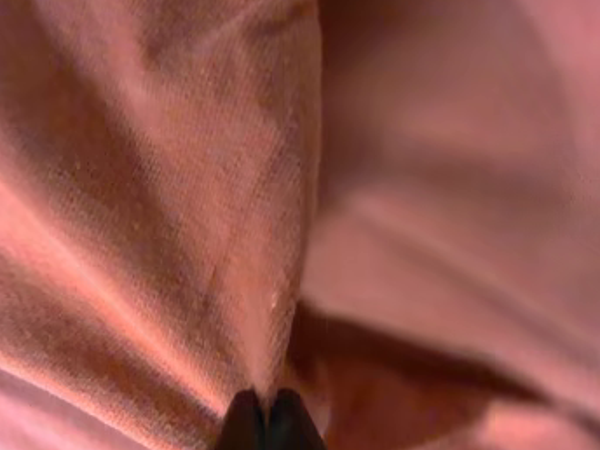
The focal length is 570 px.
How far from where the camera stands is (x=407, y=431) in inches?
4.81

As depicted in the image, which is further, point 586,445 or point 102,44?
point 586,445

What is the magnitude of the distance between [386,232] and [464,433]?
45 mm

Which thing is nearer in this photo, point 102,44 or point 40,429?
point 102,44

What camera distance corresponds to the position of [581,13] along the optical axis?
3.72 inches

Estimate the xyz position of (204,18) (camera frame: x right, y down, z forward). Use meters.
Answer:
(-0.015, -0.034, 0.091)

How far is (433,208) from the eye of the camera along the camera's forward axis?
0.109 m

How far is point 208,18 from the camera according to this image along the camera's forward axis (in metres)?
0.091

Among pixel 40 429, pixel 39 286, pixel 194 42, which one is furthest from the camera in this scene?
pixel 40 429

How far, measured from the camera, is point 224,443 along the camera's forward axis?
2.89 inches

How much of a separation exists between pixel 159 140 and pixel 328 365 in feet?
0.201

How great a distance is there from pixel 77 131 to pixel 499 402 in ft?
0.322

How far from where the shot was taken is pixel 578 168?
0.103m

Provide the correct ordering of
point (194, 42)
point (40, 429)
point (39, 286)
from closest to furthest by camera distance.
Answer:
1. point (194, 42)
2. point (39, 286)
3. point (40, 429)

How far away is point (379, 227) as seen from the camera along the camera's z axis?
112mm

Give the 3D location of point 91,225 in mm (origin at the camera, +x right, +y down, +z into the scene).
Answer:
(-37, 0, 99)

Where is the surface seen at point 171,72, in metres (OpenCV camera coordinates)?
(-0.021, -0.025, 0.093)

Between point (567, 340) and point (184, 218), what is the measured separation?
3.03 inches

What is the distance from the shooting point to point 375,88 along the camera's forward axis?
0.345 feet

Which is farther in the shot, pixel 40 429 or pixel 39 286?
pixel 40 429

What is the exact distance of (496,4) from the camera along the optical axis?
96 millimetres

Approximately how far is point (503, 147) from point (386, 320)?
0.042 metres

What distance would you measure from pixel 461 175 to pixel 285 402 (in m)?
0.053
